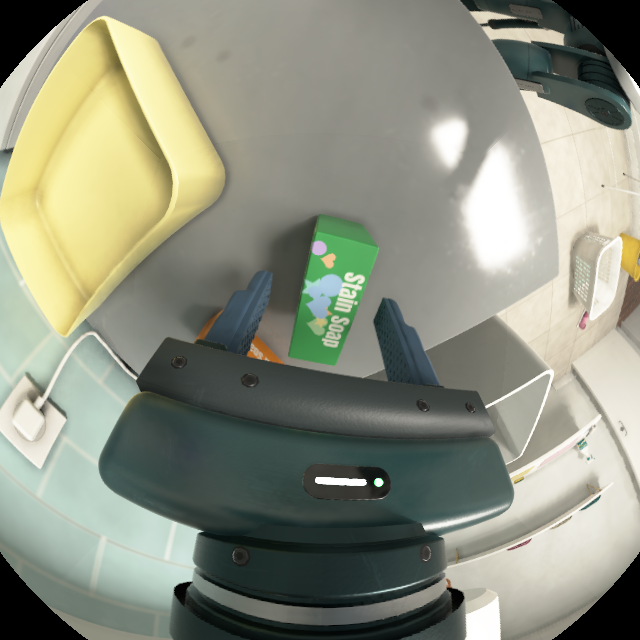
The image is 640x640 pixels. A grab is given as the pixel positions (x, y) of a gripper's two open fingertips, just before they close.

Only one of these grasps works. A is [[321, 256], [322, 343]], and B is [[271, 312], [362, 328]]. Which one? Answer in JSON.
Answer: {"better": "B", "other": "finger_hits_object"}

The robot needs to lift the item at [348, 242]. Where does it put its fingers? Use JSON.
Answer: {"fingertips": [[286, 278], [365, 296]]}

